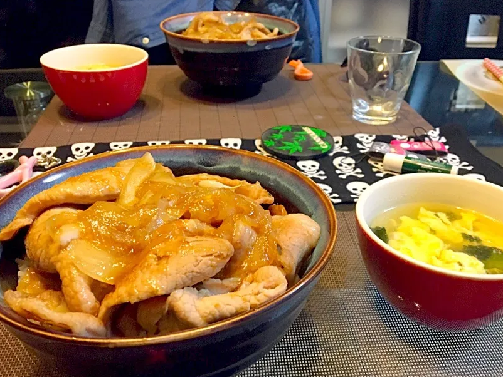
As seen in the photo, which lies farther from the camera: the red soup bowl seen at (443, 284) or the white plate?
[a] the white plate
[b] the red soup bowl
[a]

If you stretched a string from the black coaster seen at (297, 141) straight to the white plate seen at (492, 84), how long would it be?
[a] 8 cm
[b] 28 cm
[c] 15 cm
[b]

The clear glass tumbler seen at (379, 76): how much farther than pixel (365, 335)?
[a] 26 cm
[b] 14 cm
[a]

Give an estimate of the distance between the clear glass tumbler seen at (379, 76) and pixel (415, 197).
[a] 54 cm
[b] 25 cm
[b]

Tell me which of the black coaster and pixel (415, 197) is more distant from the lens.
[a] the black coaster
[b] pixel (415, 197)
[a]

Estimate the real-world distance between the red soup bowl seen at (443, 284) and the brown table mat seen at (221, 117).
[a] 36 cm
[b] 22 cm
[a]

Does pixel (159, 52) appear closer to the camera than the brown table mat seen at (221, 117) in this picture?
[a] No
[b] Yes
[a]

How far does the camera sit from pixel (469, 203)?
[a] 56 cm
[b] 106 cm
[a]

